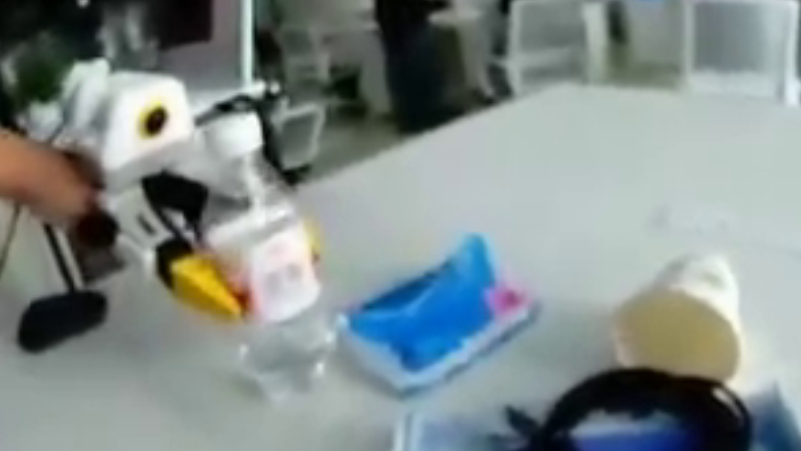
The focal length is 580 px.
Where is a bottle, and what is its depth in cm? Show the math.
Location: (255, 230)
Edges: (221, 267), (309, 239)
Apparent span = √((309 − 221)² + (267 − 239)²) = 92 px
Physical span ≈ 5.2 cm
Distance = focal length × physical span / apparent span = 580 × 5.2 / 92 = 32.8 cm
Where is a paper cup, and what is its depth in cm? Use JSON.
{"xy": [682, 329], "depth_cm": 28.1}
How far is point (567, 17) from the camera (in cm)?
291.0
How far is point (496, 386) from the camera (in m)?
0.335
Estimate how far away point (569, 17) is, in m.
2.919
